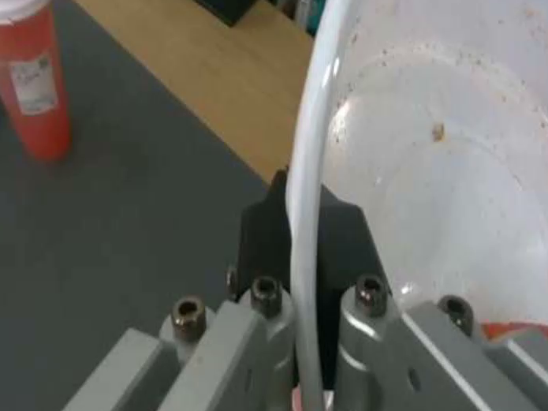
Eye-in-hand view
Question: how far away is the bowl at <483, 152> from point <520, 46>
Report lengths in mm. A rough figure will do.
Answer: 40 millimetres

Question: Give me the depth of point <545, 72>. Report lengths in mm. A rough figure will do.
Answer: 186 millimetres

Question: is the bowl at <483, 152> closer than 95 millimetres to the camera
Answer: no

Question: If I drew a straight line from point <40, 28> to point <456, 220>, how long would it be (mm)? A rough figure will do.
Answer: 387 millimetres

